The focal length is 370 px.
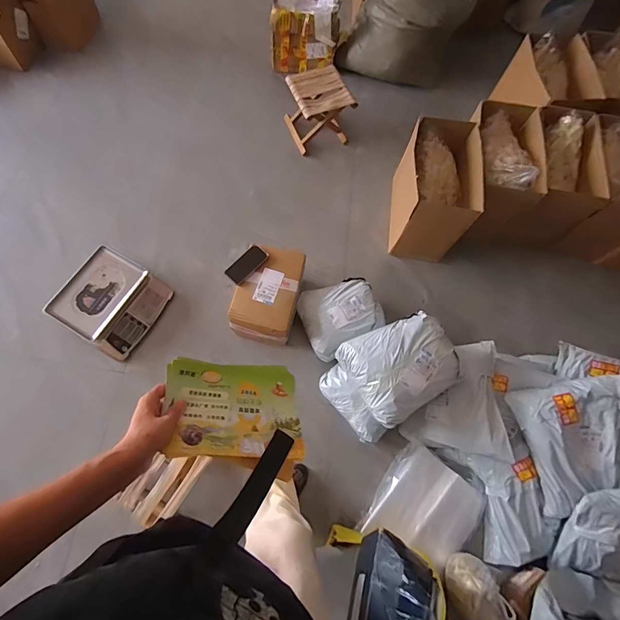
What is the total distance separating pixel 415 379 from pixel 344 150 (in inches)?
44.70

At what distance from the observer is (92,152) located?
147.5 centimetres

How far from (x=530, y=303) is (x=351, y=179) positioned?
93.0 cm

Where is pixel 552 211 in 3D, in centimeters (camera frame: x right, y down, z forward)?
(90.9, -38.2, 148.8)

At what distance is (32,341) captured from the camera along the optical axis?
1.296m

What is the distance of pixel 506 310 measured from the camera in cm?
166.7

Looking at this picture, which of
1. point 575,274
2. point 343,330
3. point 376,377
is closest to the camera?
point 376,377

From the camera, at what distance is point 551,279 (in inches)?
63.15

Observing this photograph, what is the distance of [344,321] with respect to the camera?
126.7cm

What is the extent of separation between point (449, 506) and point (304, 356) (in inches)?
25.47

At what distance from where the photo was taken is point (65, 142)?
148.1cm

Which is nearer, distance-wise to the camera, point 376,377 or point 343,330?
point 376,377

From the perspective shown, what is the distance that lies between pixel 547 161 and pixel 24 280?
206.2 centimetres

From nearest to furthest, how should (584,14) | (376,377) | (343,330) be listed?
(376,377)
(343,330)
(584,14)

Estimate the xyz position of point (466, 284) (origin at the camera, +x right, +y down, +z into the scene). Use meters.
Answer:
(0.670, -0.122, 1.689)

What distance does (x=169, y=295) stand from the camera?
1.379 metres

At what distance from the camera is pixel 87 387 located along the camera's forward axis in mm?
1289

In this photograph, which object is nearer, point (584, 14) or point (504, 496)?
point (504, 496)

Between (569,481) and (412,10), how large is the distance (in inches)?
70.24

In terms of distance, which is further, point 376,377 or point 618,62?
point 618,62

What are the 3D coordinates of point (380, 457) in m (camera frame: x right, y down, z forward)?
(0.233, 0.509, 1.345)

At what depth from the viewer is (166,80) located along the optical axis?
5.884 ft

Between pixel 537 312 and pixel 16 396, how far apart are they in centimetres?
208.8
